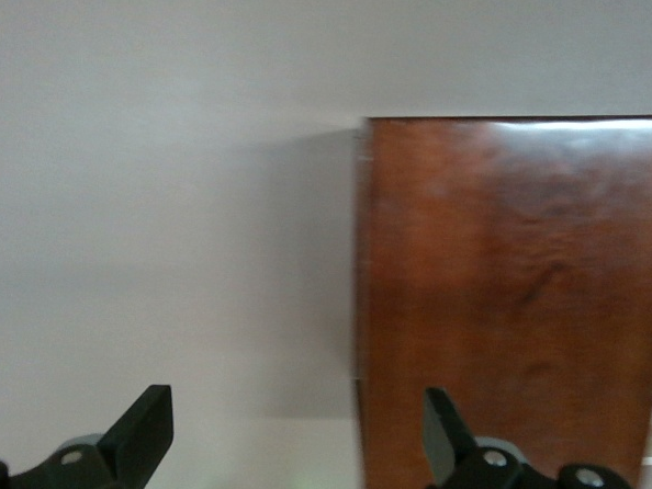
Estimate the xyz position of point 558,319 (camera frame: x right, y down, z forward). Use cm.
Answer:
(19.4, 6.3, 35.3)

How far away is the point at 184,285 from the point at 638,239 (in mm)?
507

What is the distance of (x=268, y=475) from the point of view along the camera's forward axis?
64.3 centimetres

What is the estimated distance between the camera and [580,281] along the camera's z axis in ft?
1.13

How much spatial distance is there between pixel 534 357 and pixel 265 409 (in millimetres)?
397

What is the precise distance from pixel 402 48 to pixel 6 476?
1.730 feet

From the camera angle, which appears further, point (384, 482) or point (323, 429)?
point (323, 429)

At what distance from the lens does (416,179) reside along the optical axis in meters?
0.33

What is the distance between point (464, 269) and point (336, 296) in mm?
257

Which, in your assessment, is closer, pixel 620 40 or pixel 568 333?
pixel 568 333

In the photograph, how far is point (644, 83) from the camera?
510 millimetres

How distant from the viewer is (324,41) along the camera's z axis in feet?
1.67

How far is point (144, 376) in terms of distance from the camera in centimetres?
61.2

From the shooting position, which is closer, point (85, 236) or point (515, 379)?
point (515, 379)

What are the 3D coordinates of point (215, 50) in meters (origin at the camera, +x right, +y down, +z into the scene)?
(-0.134, -0.234, 0.513)

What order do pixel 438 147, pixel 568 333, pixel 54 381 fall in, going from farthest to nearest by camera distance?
pixel 54 381, pixel 568 333, pixel 438 147

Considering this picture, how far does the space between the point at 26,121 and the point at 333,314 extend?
468 millimetres

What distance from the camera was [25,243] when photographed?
1.879 feet

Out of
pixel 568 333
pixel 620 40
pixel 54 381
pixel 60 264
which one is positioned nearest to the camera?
pixel 568 333

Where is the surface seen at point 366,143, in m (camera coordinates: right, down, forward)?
(0.031, -0.078, 0.329)

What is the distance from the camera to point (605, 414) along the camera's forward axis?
14.62 inches

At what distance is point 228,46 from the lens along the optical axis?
0.51 meters

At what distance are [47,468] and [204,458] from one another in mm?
617
